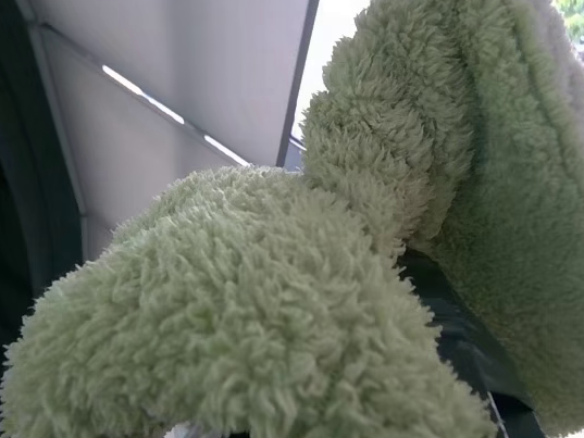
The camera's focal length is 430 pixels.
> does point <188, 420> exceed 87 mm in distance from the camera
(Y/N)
N
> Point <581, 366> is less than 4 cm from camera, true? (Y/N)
N
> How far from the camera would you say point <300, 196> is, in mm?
69 mm or so.
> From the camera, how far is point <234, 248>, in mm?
Point <234, 248> sits about 62 mm away.
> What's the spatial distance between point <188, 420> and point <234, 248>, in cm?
Best guess: 2.4 cm.
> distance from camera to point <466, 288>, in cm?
The depth is 9.8 cm.
